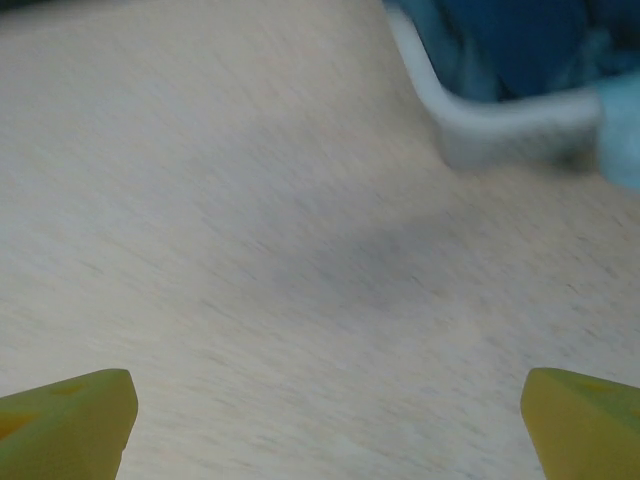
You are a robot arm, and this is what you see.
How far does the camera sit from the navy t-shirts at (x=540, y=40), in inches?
Approximately 8.9 inches
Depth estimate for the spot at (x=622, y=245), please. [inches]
Approximately 10.4 inches
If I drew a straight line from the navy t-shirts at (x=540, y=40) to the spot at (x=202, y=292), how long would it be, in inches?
Approximately 10.7 inches
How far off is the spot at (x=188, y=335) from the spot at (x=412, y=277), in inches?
Approximately 6.5 inches
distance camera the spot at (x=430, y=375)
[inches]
Approximately 9.7 inches
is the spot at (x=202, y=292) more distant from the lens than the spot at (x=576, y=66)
Yes
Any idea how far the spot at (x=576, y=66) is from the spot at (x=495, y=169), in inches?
Approximately 3.5 inches
